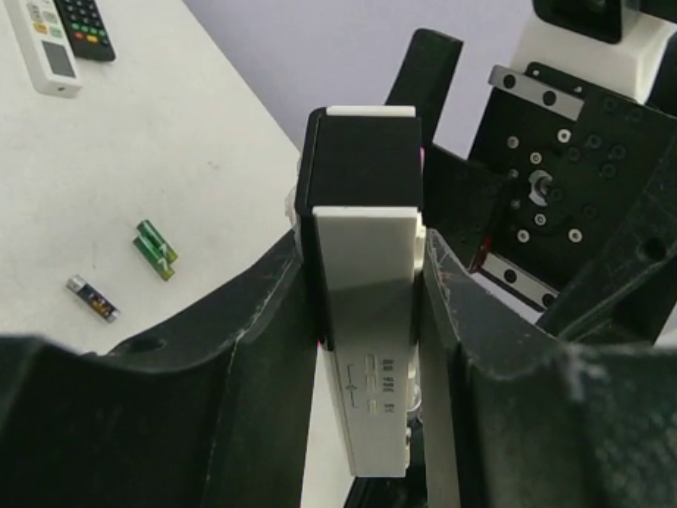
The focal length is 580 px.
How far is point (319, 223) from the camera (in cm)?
10.2
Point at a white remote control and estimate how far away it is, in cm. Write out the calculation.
Pixel: (33, 13)
Edge pixels: (16, 33), (59, 18)
Apparent size = √((59 − 16)² + (33 − 18)²) = 46 px
Actual size ≈ 4.0 cm
Distance from the camera = focal length × actual size ÷ apparent size = 580 × 4.0 ÷ 46 = 50.4 cm
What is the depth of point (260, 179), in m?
0.683
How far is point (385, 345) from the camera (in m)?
0.135
